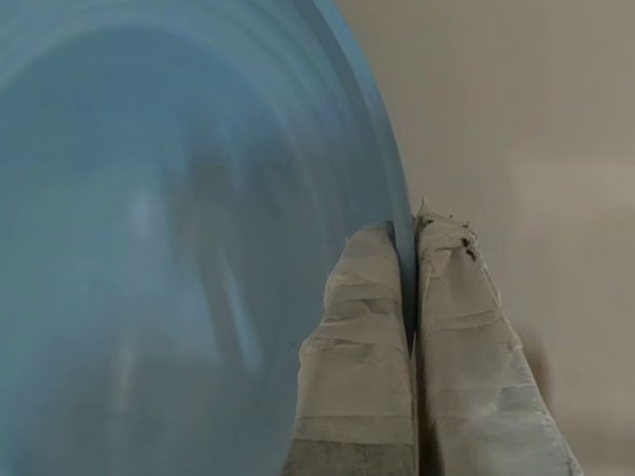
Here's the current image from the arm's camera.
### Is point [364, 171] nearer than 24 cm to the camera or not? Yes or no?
Yes

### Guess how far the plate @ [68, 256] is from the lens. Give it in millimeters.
199 mm

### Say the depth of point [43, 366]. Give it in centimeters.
20.0 cm

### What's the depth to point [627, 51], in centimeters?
15.9 cm

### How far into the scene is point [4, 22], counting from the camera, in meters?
0.194 m

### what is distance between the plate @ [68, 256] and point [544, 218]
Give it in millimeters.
142 mm

